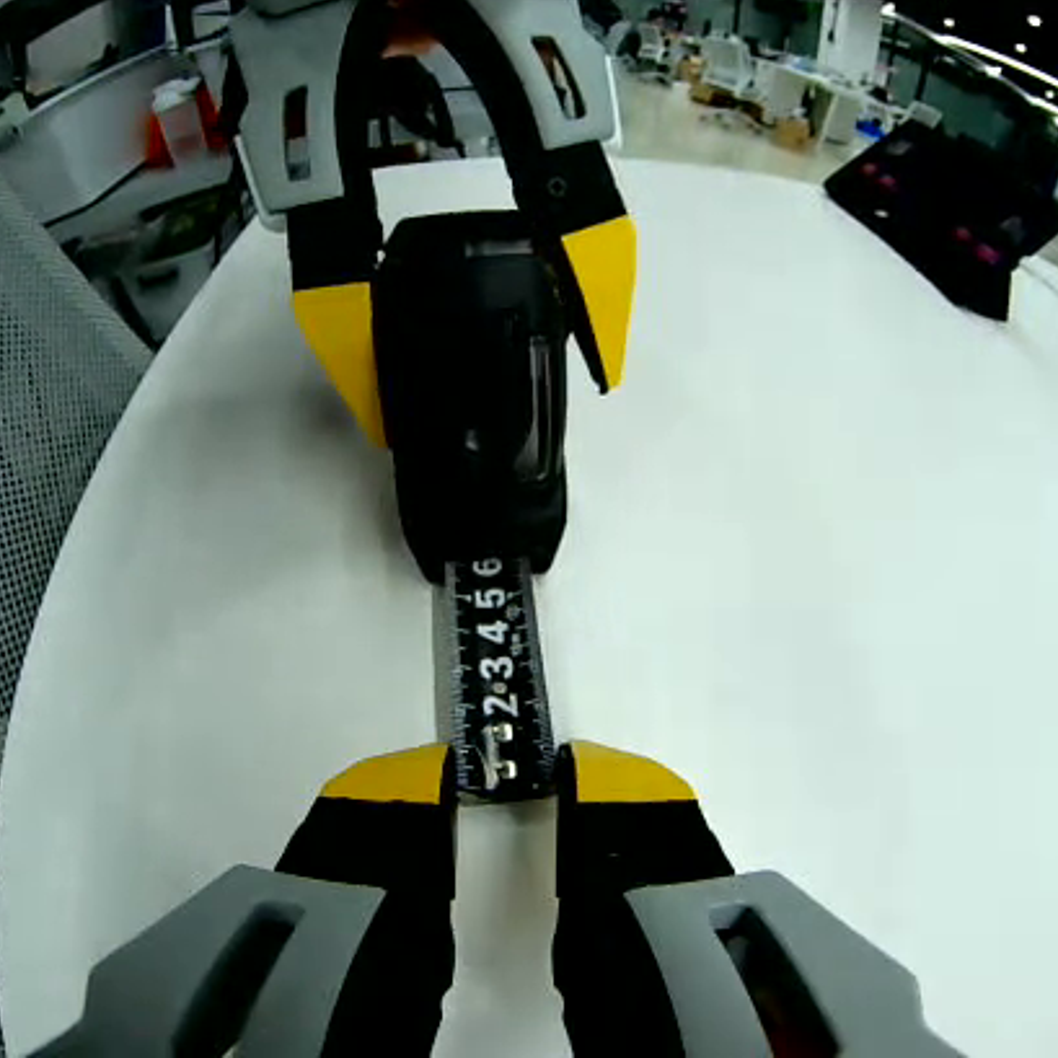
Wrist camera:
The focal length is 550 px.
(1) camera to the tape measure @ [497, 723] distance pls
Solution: ~12.0 centimeters
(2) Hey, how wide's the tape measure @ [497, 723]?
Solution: ~2.3 centimeters
